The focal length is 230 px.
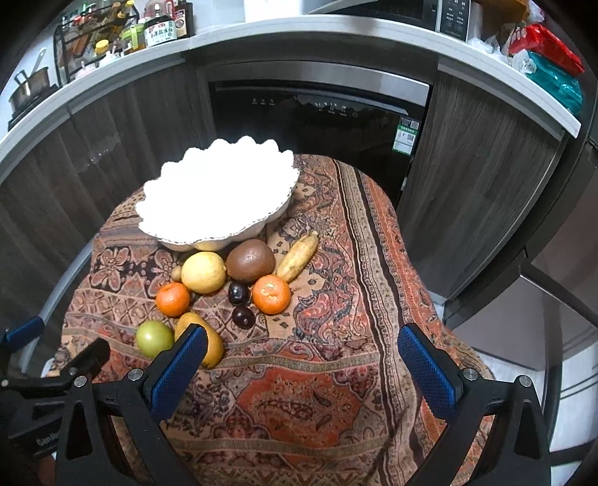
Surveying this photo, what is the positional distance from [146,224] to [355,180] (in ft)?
1.303

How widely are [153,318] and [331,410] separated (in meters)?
0.254

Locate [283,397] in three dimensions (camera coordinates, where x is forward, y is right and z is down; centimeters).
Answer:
(21.5, -2.0, 15.1)

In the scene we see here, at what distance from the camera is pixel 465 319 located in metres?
0.581

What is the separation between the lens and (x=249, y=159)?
42.9 centimetres

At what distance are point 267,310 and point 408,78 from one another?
482 mm

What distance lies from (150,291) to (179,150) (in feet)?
1.674

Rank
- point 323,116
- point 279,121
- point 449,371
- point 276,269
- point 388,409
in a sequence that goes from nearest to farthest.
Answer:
point 449,371, point 388,409, point 276,269, point 323,116, point 279,121

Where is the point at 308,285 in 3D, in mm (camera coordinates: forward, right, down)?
(302, 8, 37)

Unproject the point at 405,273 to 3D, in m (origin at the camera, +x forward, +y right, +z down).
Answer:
(0.311, 0.150, 0.023)

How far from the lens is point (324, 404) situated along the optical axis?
0.685 ft

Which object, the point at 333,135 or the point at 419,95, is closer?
the point at 419,95

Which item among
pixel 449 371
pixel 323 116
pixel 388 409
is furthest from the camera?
pixel 323 116

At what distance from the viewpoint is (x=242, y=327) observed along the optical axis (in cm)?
26.1

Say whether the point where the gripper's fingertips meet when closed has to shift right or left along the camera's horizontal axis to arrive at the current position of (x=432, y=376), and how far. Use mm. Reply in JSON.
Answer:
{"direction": "right", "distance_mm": 50}

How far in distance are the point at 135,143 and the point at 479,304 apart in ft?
3.510

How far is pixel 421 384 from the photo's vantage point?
7.7 cm

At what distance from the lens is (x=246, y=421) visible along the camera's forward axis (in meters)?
0.194

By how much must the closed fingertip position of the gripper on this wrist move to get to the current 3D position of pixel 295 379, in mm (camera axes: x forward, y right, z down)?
(99, -9, 98)

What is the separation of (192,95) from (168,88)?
99 mm

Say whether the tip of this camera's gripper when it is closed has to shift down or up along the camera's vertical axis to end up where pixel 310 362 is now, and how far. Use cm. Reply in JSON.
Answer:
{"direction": "down", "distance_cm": 8.2}

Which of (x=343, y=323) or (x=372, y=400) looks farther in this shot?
(x=343, y=323)

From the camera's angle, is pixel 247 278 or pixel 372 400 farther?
pixel 247 278

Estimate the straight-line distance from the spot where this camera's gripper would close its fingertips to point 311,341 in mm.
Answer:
137

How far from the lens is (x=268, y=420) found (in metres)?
0.197

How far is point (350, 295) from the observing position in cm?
29.0

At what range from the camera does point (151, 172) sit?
532 millimetres
